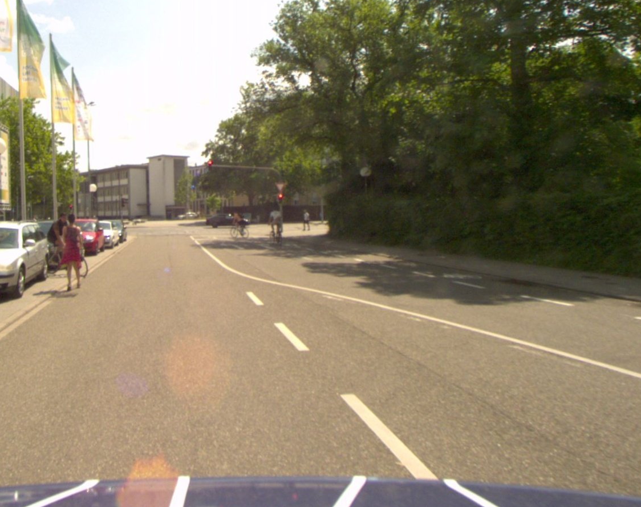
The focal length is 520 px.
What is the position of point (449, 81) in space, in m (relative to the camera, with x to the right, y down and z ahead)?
(4.85, -7.07, 22.98)

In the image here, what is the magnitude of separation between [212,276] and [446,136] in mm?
8339

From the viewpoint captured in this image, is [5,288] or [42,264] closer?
[5,288]

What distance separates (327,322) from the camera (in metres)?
8.25

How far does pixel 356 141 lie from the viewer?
27.9 metres

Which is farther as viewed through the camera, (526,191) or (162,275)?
(526,191)

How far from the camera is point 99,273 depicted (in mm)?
14697

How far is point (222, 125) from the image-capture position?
245ft

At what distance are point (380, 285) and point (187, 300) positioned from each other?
177 inches

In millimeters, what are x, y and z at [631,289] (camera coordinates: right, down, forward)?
(5753, 641, 12251)

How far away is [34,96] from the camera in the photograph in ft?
52.4

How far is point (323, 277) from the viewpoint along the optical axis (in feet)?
45.1

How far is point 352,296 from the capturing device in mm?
10821

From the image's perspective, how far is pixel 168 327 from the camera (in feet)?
24.8

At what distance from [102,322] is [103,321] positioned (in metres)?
0.19

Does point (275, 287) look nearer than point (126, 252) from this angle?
Yes

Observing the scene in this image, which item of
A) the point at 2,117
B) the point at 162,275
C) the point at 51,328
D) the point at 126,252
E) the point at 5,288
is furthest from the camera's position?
the point at 2,117

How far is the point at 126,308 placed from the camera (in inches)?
362

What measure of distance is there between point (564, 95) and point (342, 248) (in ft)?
35.2

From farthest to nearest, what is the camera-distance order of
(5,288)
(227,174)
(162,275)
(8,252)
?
(227,174)
(162,275)
(8,252)
(5,288)

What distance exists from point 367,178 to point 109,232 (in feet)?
48.3

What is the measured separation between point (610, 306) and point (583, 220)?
4295 mm

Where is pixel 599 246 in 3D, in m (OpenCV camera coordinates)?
(6.10, -0.23, 14.25)
